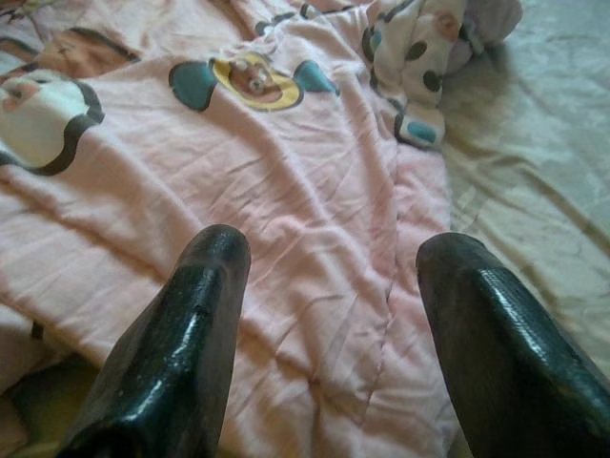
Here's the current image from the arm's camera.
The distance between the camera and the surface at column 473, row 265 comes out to 77mm.
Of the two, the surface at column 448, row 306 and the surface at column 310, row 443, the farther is the surface at column 310, row 443.
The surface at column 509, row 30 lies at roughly 500mm from the camera.
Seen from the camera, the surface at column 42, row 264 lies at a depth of 179mm.
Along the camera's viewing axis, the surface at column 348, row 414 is 190mm out.
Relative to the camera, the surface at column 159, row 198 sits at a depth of 220mm.
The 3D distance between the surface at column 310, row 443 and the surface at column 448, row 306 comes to 140mm.
